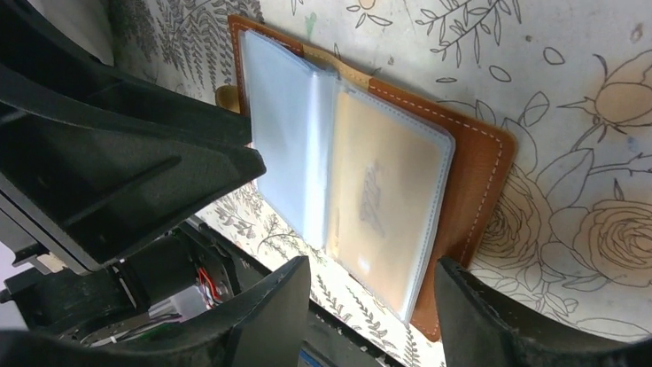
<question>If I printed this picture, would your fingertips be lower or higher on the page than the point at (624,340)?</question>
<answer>higher</answer>
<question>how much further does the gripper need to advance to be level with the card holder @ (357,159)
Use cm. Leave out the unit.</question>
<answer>3.7</answer>
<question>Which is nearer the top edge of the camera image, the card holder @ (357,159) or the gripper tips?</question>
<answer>the card holder @ (357,159)</answer>
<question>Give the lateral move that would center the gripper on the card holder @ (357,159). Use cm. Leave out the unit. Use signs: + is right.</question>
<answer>-0.6</answer>
